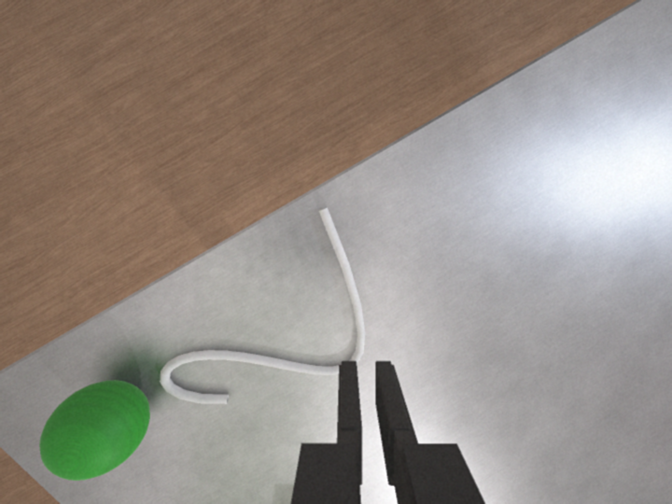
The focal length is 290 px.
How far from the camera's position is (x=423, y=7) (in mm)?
1007

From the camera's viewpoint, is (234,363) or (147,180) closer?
(234,363)

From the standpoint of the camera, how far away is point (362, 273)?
23.0 cm

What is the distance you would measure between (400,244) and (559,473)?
0.981 feet

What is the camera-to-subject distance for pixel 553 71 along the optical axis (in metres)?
0.223

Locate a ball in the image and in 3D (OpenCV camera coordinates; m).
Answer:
[94, 430], at (-0.143, 0.106, 0.172)

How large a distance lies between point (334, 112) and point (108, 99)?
73.0 cm

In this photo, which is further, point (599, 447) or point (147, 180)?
point (147, 180)

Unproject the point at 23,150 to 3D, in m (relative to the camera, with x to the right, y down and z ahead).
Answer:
(-0.992, -0.322, 0.920)

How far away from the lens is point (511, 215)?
9.42 inches

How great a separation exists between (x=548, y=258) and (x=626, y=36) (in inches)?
7.11

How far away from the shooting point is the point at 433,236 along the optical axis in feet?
0.765

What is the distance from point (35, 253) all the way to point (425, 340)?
4.301 ft

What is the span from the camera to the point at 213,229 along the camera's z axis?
103.8 cm

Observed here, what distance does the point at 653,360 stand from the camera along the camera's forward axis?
0.941 feet

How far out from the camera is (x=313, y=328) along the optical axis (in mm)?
233

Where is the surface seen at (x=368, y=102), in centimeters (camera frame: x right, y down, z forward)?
(11.5, -53.6, 103.6)

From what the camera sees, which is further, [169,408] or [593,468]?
[593,468]
